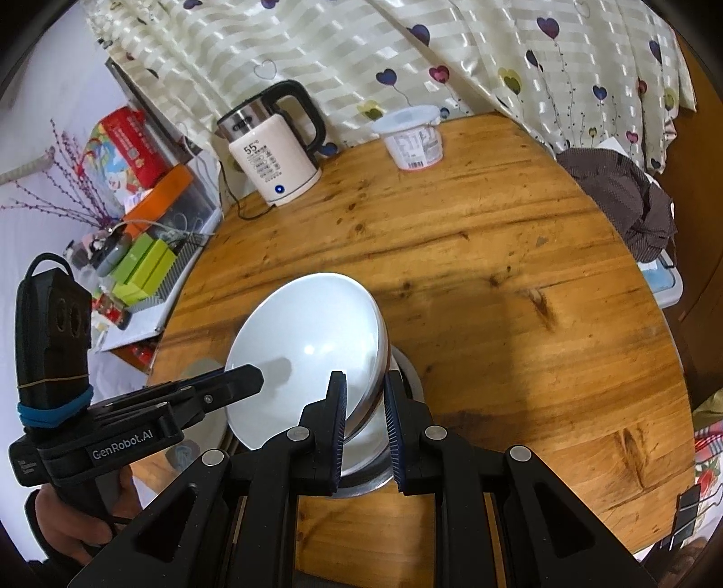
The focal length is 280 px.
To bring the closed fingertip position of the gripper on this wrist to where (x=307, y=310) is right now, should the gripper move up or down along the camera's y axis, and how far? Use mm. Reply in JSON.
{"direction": "up", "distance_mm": 34}

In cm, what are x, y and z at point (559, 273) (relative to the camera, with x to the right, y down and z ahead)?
(19.1, -3.2, 21.7)

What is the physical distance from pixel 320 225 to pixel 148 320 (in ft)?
1.763

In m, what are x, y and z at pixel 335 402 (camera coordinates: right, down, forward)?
(-0.009, 0.034, 0.096)

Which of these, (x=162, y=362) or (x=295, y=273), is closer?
(x=295, y=273)

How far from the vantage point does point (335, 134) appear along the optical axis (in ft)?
1.876

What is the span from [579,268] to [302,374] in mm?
267

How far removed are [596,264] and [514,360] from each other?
140 millimetres

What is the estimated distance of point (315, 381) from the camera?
0.174 m

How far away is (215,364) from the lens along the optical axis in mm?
295

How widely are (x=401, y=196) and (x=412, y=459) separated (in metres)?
0.383

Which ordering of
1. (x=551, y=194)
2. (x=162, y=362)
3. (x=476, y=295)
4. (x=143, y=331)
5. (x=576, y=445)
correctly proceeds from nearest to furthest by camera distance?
(x=576, y=445)
(x=476, y=295)
(x=551, y=194)
(x=162, y=362)
(x=143, y=331)

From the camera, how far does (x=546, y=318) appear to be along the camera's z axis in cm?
20.2

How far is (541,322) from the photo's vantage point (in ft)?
0.663

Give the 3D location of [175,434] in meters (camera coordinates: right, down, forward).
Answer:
(-0.081, 0.056, 0.093)

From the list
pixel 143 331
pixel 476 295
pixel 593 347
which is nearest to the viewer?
pixel 593 347

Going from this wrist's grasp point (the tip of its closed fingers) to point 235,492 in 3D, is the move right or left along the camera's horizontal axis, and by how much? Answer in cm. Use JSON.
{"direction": "left", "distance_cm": 3.8}

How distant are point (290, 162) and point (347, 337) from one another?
0.466 metres

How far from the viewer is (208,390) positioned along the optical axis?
0.425ft

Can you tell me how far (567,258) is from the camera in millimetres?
220

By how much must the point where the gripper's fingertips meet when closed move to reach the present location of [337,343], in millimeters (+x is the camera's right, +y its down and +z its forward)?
(-16, -14, 45)

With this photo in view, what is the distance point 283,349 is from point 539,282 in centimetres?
23.1

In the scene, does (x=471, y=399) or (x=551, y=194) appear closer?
(x=471, y=399)

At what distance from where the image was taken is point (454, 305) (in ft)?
0.821

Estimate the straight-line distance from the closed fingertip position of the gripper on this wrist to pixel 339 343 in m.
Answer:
0.048

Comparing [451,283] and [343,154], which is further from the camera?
[343,154]

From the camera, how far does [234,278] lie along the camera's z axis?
456 mm
